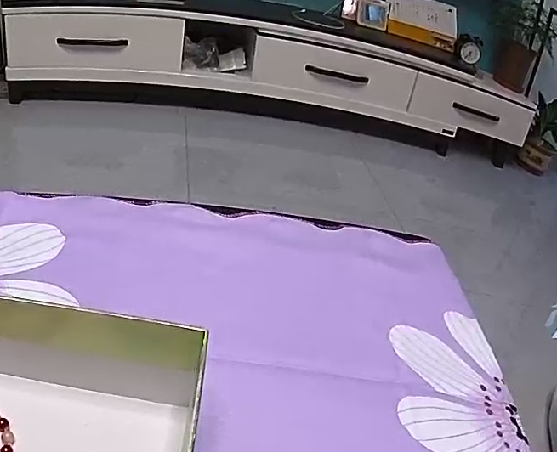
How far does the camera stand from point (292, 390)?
1.155ft

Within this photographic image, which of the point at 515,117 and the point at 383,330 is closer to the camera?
the point at 383,330

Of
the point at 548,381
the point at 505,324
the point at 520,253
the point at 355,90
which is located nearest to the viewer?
the point at 548,381

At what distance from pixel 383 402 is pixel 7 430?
0.261m

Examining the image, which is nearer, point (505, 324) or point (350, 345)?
point (350, 345)

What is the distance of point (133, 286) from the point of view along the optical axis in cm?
39.9

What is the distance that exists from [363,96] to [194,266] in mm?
1584

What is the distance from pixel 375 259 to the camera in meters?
0.515

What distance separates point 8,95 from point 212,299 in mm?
1634

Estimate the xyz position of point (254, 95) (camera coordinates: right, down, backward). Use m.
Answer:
(-0.064, -0.469, -1.856)

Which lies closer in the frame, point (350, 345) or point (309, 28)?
point (350, 345)

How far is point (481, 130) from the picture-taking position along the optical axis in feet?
6.667

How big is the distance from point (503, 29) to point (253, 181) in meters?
1.451

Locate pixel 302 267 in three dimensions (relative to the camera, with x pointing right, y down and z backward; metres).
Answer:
(0.021, 0.036, -0.473)

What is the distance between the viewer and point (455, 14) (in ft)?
6.600

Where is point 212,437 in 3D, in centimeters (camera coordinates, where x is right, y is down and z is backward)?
(-3.8, 13.0, -30.4)

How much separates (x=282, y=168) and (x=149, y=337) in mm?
1379

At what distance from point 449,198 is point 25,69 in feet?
4.964

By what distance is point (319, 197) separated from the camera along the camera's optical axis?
1.552 meters

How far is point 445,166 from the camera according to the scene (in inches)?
79.45

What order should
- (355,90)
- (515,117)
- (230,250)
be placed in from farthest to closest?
(515,117) → (355,90) → (230,250)

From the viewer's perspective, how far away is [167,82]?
5.711 ft

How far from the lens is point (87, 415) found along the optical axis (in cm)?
28.8
